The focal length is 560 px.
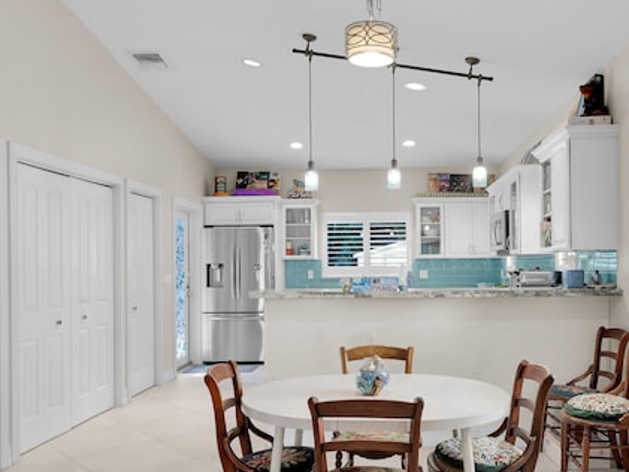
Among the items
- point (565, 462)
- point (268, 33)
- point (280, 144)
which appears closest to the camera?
point (565, 462)

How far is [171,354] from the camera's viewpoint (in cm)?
655

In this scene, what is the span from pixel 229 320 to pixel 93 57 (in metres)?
3.61

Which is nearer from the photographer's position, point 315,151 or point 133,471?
point 133,471

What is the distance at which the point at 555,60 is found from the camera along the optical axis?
13.1 feet

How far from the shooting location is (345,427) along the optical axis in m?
2.06

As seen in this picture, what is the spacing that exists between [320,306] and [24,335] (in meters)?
2.15

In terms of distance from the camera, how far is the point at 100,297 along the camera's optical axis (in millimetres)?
5219

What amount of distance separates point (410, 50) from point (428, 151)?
287 cm

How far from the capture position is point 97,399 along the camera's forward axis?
516 centimetres

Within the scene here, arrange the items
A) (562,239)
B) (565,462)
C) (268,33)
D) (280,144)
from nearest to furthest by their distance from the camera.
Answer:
(565,462) → (562,239) → (268,33) → (280,144)

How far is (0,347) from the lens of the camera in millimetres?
3887

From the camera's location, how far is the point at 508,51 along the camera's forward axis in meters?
4.02

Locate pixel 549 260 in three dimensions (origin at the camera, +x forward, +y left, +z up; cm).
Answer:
(559, -243, -25)

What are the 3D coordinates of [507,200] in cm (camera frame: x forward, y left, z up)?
(572, -203, 37)

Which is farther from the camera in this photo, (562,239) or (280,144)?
(280,144)

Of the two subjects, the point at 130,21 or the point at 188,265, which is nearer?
the point at 130,21

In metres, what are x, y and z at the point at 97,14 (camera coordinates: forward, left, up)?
(4.78, 1.73, 1.79)

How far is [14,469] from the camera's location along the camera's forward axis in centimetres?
385

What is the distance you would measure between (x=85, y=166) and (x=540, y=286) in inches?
157

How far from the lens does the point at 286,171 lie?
7992mm

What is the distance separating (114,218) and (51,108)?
1265 mm

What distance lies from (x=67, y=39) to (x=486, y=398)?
427 cm
